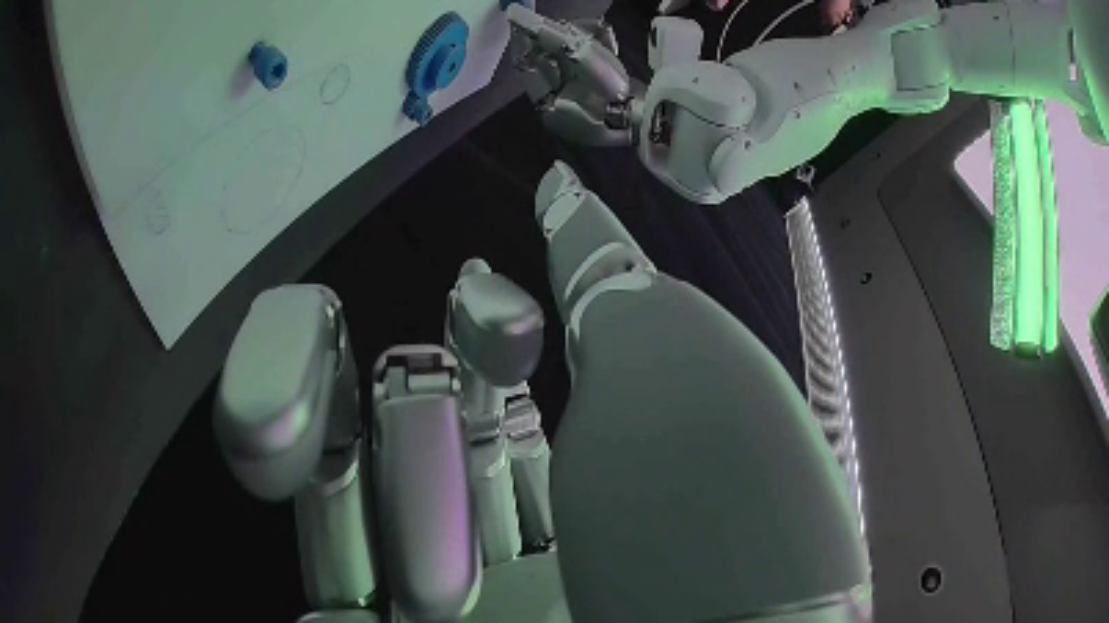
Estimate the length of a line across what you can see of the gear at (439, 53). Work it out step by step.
Actual span ≈ 7.5 cm
Opposite edges: (405, 112), (460, 20)
Span in pixels = sqrt((460 - 405)^2 + (112 - 20)^2) = 107 px
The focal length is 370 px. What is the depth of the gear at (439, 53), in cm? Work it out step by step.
Depth = focal length * actual span / span in pixels = 370 * 7.5 / 107 = 25.9 cm
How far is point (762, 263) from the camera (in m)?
2.01
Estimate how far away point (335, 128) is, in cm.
20.1
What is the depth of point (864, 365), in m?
1.46
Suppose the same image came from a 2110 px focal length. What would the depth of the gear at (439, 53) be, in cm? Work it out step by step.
Depth = focal length * actual span / span in pixels = 2110 * 7.5 / 107 = 147.9 cm
